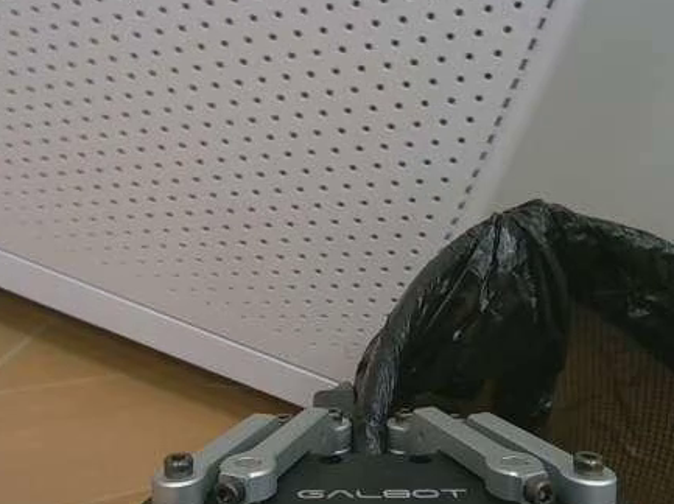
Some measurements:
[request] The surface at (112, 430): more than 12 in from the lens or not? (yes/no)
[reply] yes
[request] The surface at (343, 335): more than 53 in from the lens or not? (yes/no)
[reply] no
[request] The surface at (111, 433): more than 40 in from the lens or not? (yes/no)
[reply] no
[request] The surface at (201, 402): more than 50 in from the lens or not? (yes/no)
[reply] no
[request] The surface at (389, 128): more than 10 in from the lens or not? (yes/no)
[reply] yes
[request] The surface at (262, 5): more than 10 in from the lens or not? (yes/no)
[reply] yes
